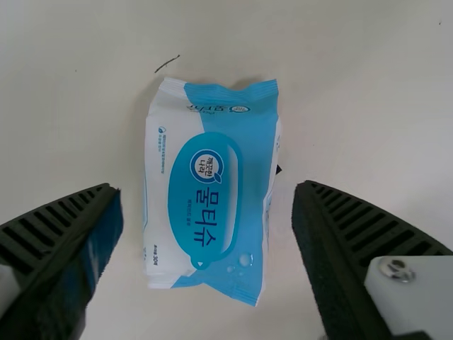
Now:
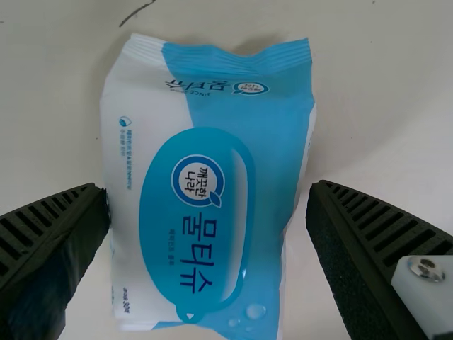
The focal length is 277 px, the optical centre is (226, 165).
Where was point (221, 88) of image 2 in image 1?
[221, 109]
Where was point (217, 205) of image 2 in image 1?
[219, 181]
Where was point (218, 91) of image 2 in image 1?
[219, 111]
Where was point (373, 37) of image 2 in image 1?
[318, 78]
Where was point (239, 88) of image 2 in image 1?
[232, 109]
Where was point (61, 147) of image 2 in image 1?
[109, 153]
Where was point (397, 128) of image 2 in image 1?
[340, 137]
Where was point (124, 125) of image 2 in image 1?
[161, 131]
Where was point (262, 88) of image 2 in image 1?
[246, 109]
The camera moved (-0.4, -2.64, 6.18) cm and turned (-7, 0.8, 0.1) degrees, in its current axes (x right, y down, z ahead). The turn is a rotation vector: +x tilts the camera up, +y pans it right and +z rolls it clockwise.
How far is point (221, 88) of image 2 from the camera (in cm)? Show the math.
Same point in image 1: (221, 109)
Lens distortion: small
Without the rotation = (221, 109) rotated by (7, -0.8, -0.1) degrees = (217, 73)
Parallax in y = 73 - 88 = -15 px
Pixels from centre = 73 - 165 = -92 px
Depth = (focal length × move down - pixels from centre × move ahead) / parallax = (277 × (-2.64) - (-92) × 6.18) / (-15) = (-731.28 - (-568.56)) / (-15) = -162.72 / (-15) = 10.8 cm
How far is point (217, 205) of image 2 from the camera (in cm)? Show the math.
Same point in image 1: (219, 181)
Lens distortion: small
Without the rotation = (219, 181) rotated by (7, -0.8, -0.1) degrees = (215, 147)
Parallax in y = 147 - 205 = -58 px
Pixels from centre = 147 - 165 = -18 px
Depth = (focal length × move down - pixels from centre × move ahead) / parallax = (277 × (-2.64) - (-18) × 6.18) / (-58) = (-731.28 - (-111.24)) / (-58) = -620.04 / (-58) = 10.7 cm
